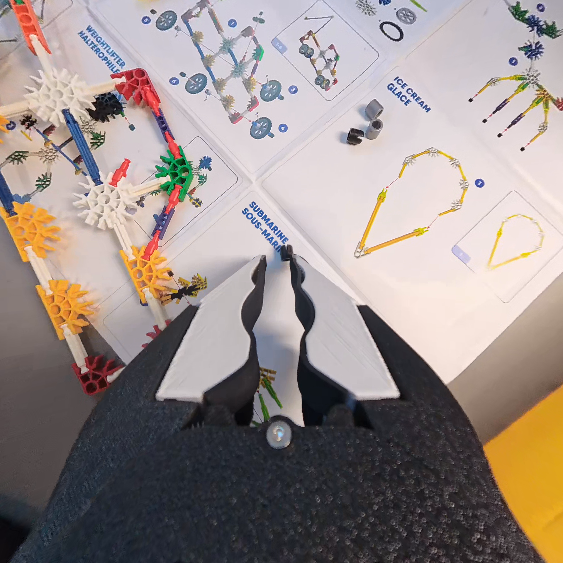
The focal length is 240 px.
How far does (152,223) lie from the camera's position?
0.540ft

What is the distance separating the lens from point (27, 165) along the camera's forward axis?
6.55 inches

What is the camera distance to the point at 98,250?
16.2 cm

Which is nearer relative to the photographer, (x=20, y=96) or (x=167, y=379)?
(x=167, y=379)

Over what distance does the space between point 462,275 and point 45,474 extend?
300 millimetres

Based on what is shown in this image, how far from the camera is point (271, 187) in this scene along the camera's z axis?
0.17 meters

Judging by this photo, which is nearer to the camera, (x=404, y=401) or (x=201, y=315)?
(x=404, y=401)

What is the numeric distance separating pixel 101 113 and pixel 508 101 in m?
0.29

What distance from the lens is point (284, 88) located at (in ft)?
0.57

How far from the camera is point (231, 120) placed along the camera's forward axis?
17.2 centimetres

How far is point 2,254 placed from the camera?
0.16 metres

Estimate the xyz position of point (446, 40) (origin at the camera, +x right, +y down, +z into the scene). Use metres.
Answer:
(0.124, -0.181, 0.178)

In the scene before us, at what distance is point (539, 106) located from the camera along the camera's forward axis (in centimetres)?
17.4

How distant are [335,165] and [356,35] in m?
0.10

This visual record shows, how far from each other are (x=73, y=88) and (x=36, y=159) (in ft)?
0.19

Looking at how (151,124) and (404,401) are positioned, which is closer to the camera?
(404,401)

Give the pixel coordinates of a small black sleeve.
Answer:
[286, 252]

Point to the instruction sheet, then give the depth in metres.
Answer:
[304, 195], 0.167 metres

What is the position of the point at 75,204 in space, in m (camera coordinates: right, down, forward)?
(-0.133, -0.049, 0.152)
